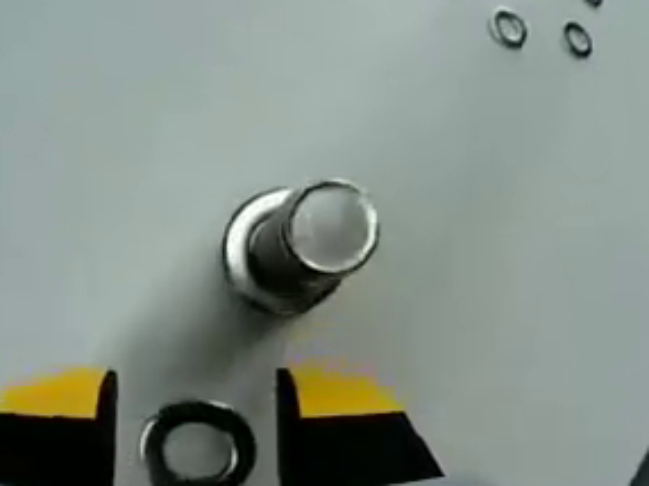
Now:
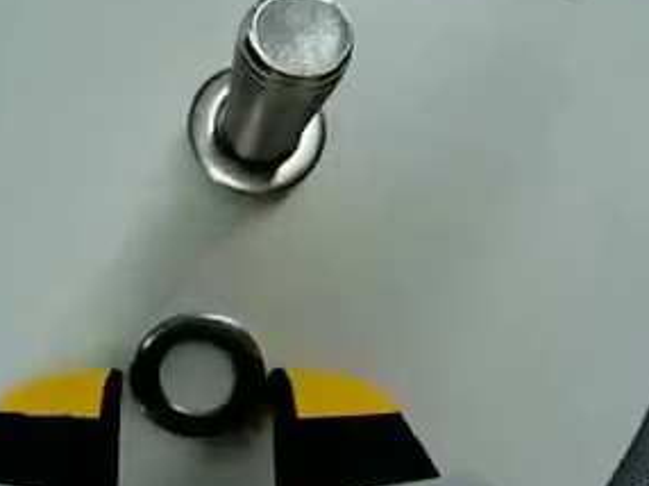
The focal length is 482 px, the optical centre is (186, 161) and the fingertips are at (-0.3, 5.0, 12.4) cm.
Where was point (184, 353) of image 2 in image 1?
[188, 433]
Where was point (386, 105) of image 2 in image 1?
[406, 181]
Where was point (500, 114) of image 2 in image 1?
[509, 196]
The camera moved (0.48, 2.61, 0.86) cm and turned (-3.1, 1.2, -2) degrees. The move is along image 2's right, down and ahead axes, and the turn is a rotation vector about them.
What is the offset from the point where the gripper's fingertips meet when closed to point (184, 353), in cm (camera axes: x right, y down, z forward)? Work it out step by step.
In image 1: (188, 433)
Lens distortion: too large to triangulate
Estimated depth ≈ 12.8 cm
Right of the camera ≈ -0.1 cm
Down from the camera ≈ 5.4 cm
Offset = (right, down, depth) - fingertips = (-0.1, 5.4, 12.8) - (-0.3, 5.0, 12.4) = (0.2, 0.4, 0.4) cm
Between the fingers? yes
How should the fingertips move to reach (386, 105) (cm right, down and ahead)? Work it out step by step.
In image 1: (406, 181)
Lens distortion: too large to triangulate
Estimated depth ≈ 14.5 cm
Right of the camera ≈ 6.4 cm
Down from the camera ≈ -1.8 cm
Offset = (right, down, depth) - fingertips = (6.4, -1.8, 14.5) - (-0.3, 5.0, 12.4) = (6.7, -6.8, 2.1) cm
Between the fingers? no
